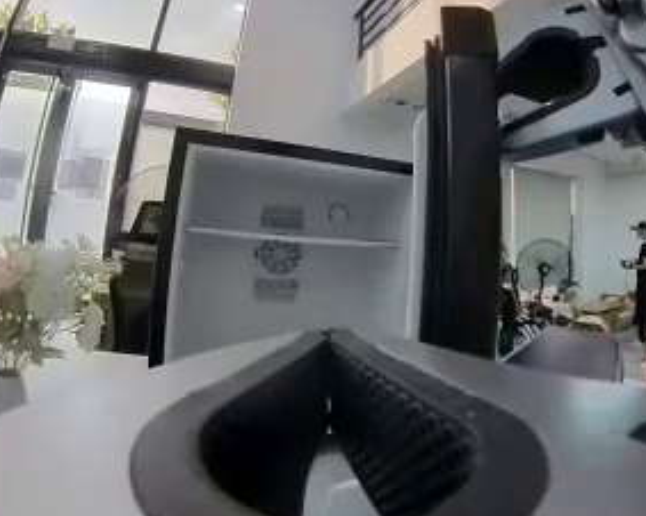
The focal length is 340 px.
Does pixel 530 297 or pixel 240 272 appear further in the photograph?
pixel 530 297

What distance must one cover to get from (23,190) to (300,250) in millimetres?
3640

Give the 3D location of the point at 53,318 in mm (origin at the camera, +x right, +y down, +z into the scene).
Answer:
(-326, 91, 373)

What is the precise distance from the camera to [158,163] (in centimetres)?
324.2

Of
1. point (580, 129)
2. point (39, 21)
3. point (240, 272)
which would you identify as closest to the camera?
point (580, 129)

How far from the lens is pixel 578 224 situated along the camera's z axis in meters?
5.16

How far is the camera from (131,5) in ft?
9.40

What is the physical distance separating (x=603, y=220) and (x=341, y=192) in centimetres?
630.7

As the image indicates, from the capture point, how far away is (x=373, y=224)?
2.365 ft

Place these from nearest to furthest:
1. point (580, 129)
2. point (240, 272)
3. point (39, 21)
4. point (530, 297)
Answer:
1. point (580, 129)
2. point (240, 272)
3. point (39, 21)
4. point (530, 297)

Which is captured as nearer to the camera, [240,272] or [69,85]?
[240,272]

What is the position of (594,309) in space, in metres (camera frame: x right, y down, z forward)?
(4.058, 0.989, 4.557)

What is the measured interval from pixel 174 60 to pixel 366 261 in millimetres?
3539

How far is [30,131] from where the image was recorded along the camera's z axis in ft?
8.90

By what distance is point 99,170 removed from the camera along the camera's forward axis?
3041 millimetres

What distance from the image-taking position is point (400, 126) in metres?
3.75

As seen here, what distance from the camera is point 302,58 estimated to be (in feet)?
10.84

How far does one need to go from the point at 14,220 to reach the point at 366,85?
3757mm

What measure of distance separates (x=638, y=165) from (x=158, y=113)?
22.592 ft

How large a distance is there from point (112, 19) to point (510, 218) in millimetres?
5836

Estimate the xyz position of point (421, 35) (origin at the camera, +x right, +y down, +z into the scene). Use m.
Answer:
(0.720, -1.561, 2.053)

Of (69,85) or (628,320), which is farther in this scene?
(628,320)

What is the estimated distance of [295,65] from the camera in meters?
3.29
